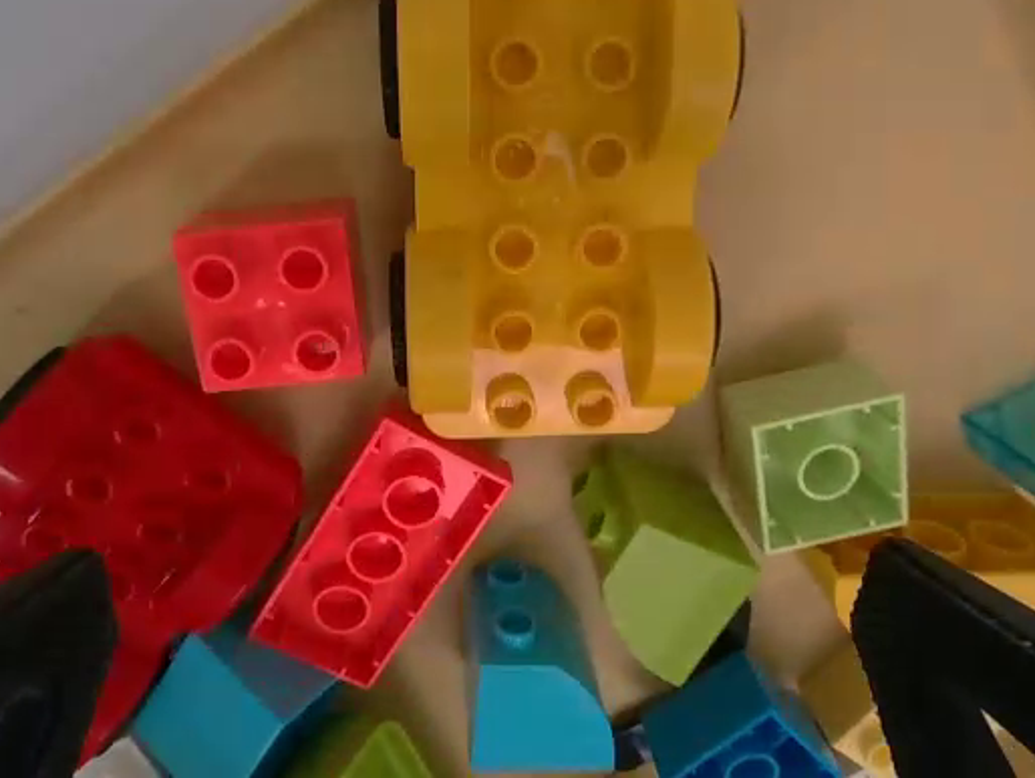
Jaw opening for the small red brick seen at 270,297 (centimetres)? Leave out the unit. 3.4
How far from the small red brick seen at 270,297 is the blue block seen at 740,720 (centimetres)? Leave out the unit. 14.5
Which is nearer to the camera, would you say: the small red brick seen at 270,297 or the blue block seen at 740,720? small red brick
